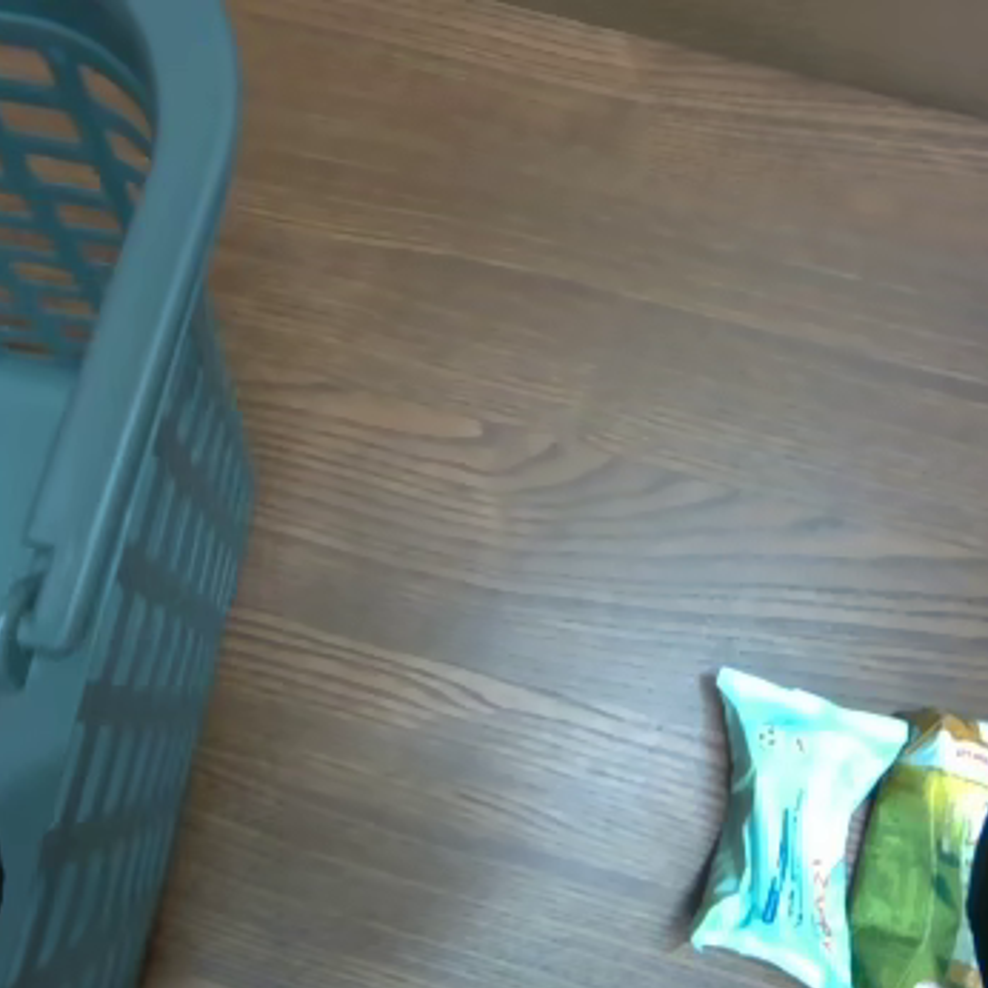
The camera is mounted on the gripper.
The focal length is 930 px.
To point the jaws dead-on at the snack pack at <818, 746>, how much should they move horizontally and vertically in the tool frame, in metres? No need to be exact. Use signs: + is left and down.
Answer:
(-0.16, 0.20)
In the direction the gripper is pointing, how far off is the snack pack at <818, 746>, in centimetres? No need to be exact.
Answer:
26
